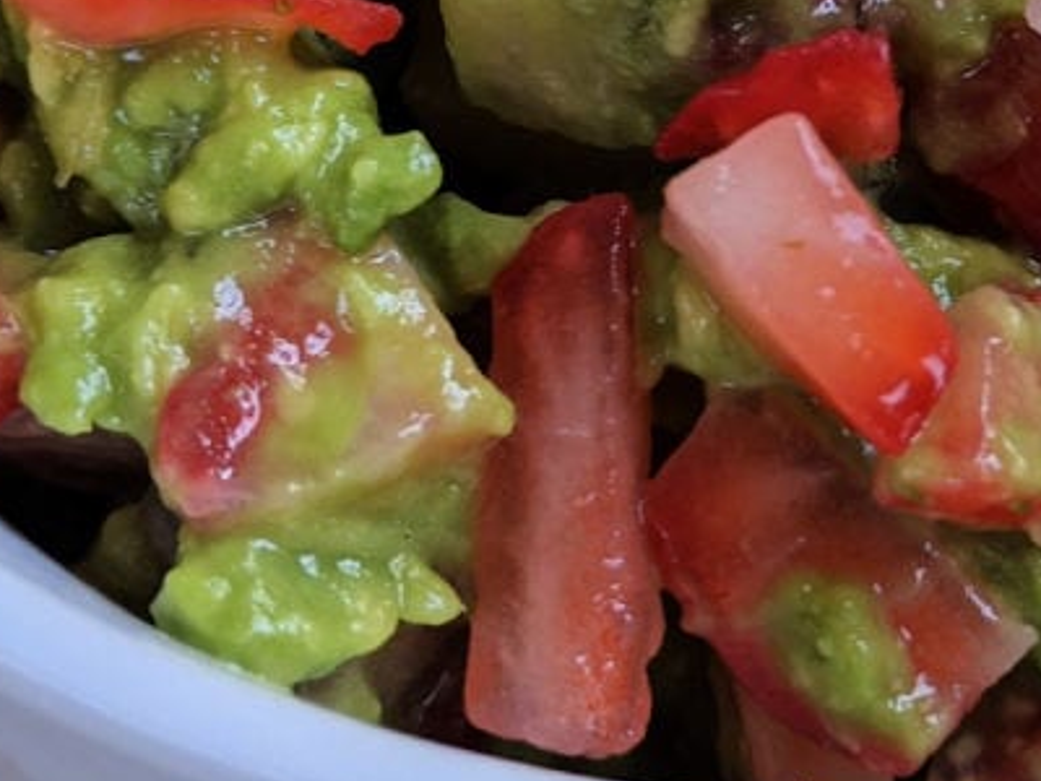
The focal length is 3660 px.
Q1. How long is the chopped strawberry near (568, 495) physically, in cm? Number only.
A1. 2.2

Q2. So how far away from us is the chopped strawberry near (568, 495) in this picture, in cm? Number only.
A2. 14.8

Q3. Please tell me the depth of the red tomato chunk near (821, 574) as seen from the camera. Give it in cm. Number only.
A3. 14.7

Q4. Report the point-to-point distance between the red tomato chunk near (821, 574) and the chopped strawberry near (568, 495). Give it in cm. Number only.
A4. 1.1

